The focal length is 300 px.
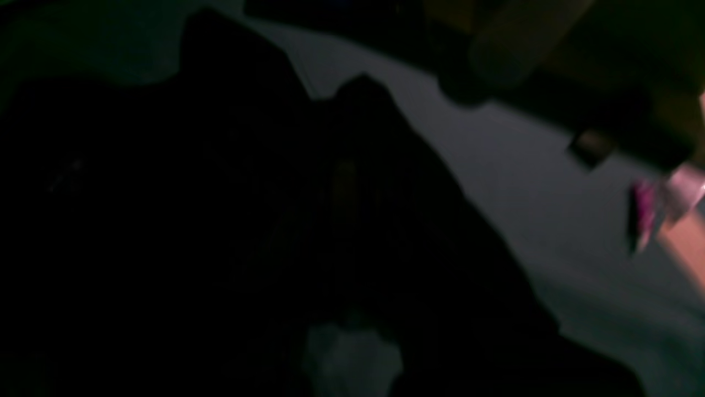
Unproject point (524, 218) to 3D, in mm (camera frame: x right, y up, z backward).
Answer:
(164, -19, -290)

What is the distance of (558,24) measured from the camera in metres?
0.292

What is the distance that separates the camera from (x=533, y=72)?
363mm

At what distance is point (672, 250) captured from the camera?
310 millimetres

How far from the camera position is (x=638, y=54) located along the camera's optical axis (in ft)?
1.359

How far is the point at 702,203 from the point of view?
339 mm

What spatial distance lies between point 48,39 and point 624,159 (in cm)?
58.8

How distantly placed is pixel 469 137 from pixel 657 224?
22.4 cm

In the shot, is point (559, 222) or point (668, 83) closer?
point (559, 222)

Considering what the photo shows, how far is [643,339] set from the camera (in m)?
0.271

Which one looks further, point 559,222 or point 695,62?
point 695,62

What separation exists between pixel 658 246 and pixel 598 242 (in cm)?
7.5

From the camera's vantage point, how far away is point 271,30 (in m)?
0.301

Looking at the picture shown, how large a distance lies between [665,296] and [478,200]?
20.9 cm

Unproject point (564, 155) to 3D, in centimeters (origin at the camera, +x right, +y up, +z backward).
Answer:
(22.9, 4.7, -32.7)

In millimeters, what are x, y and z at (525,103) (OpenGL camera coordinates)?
(197, 108, -343)

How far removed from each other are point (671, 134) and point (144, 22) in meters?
0.603

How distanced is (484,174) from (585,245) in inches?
4.68

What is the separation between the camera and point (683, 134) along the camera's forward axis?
374 millimetres

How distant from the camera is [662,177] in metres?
0.337
